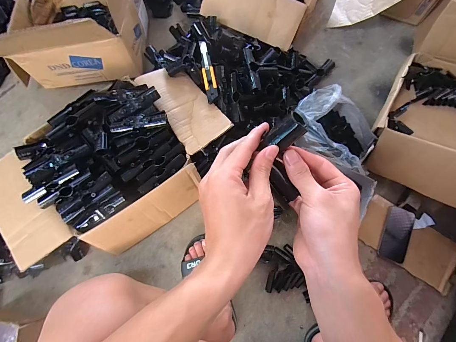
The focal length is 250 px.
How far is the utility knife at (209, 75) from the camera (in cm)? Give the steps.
Edges: (201, 40), (214, 102)
Real span parallel to the image plane ≈ 17.0 cm
Span in pixels = √((214 - 201)² + (102 - 40)²) = 63 px
Distance from the camera = focal length · real span / span in pixels = 250 · 17.0 / 63 = 67.5 cm
